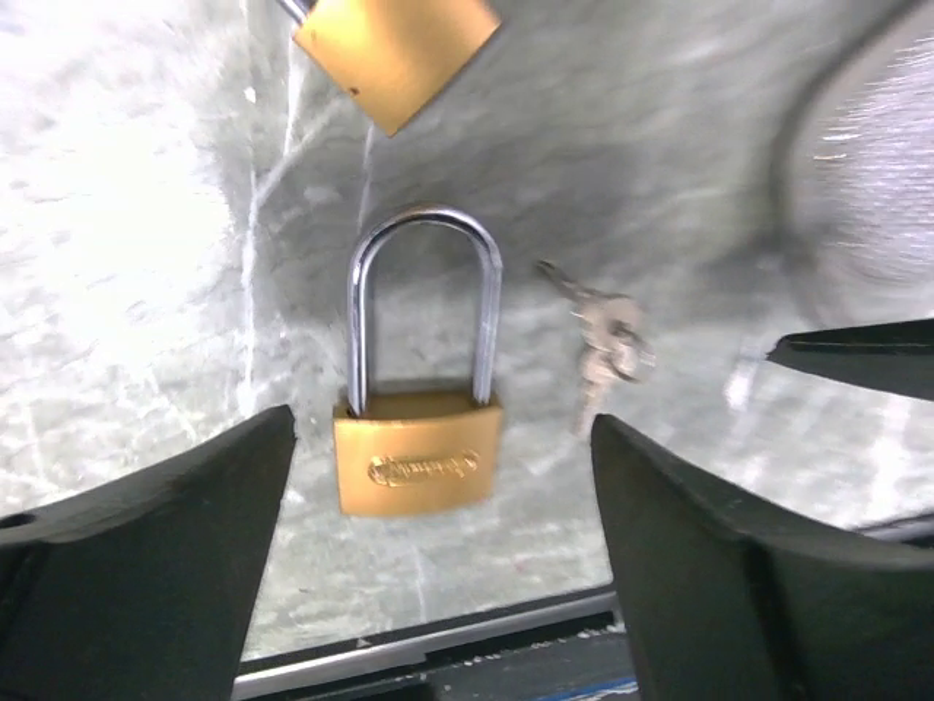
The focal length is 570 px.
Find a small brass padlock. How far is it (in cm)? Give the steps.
Location: (416, 451)
Opposite edges: (349, 362), (492, 362)
Span in the image = 492 - 349 = 143 px
Actual span ≈ 4.8 cm
Depth = focal length * actual span / span in the image = 570 * 4.8 / 143 = 19.1 cm
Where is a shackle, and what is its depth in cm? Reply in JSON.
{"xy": [448, 218], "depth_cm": 16.6}
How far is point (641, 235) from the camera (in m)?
0.181
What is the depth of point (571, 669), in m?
0.328
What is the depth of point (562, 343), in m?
0.199
